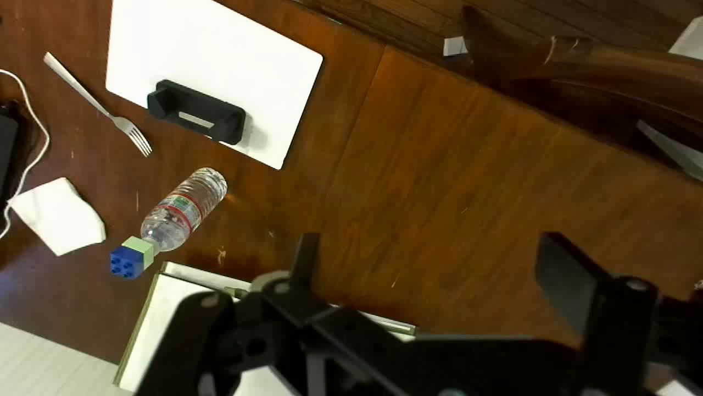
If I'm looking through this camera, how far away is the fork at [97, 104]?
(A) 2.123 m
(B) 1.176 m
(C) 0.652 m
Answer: (C) 0.652 m
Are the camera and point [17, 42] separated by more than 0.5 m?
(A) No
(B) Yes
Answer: (B) Yes
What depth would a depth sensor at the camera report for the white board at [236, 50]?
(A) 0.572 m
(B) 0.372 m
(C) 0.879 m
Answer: (A) 0.572 m
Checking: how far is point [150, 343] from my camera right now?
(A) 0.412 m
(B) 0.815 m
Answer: (B) 0.815 m
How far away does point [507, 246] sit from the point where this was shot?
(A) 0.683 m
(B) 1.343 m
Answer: (A) 0.683 m
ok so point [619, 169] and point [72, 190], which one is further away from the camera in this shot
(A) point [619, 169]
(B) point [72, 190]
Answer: (B) point [72, 190]
